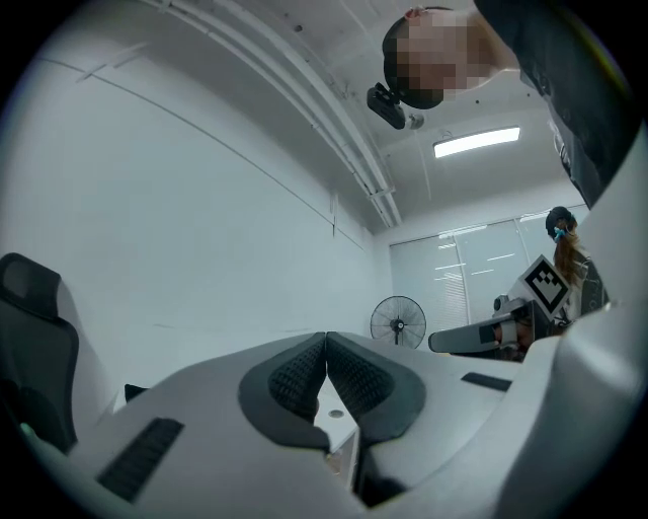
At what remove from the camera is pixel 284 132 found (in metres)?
1.266

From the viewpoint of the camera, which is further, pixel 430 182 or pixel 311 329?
pixel 430 182

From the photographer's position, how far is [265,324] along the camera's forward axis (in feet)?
2.776

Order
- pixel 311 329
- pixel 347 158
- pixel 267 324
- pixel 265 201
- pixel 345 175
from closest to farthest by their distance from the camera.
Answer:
1. pixel 267 324
2. pixel 265 201
3. pixel 311 329
4. pixel 347 158
5. pixel 345 175

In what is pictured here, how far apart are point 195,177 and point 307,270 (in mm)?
970

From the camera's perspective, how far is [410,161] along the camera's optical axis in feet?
7.104

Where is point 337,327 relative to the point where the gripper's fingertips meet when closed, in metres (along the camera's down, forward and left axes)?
(0.615, 1.311, -0.124)

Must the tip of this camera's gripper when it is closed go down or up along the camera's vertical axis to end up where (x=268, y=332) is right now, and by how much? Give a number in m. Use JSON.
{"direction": "down", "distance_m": 0.394}

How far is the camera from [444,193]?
2.163 m

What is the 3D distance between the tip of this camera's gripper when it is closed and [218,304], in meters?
0.780

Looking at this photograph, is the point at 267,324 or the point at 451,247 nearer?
the point at 267,324

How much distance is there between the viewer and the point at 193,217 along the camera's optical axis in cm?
60.9

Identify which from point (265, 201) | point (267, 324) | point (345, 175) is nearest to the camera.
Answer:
point (267, 324)

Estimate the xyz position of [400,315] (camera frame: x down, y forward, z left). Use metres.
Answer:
(0.742, 1.838, -1.009)

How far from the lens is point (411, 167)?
2.273m

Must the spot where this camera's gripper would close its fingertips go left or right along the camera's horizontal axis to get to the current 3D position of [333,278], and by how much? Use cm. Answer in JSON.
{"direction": "right", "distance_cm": 8.6}

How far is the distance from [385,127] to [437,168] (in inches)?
49.86

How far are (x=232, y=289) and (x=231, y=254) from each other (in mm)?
185

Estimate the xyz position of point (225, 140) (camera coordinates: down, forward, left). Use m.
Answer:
(-0.794, 0.757, 0.656)

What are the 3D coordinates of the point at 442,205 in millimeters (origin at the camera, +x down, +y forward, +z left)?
(-932, 2151, -2029)

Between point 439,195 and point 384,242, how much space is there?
135.0 centimetres

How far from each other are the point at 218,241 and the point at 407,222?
2.731m

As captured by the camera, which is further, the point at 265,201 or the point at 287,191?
the point at 287,191

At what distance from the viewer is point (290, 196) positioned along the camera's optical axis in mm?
1199

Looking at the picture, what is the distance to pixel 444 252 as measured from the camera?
6.497ft

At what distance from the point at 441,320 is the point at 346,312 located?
1452mm

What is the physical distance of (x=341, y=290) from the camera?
1592 millimetres
